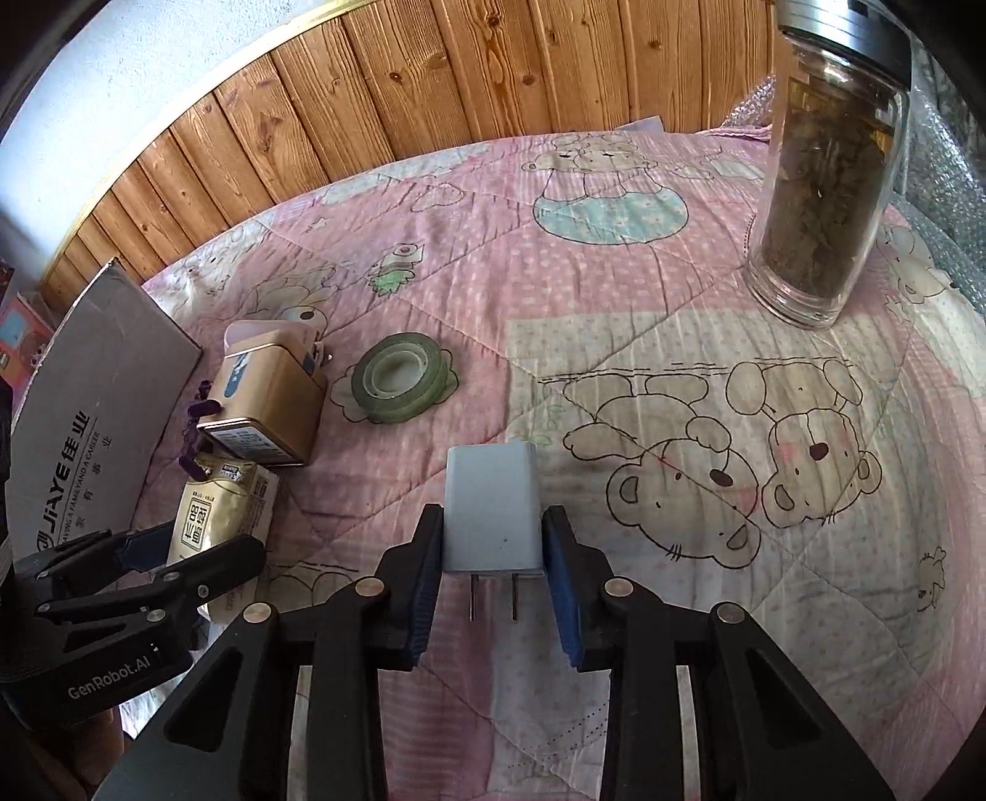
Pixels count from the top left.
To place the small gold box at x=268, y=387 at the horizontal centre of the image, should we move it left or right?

right

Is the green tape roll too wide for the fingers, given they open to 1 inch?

yes

